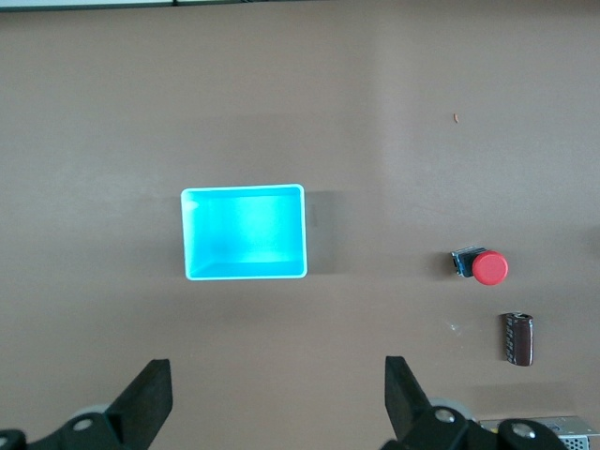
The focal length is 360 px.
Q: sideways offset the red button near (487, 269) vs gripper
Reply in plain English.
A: Taken left-right from the claw, the red button near (487, 269) is located 21.9 centimetres right.
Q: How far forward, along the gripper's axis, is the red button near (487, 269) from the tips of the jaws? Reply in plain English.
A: Only counting the approach direction, the red button near (487, 269) is forward of the fingertip plane by 24.5 centimetres.
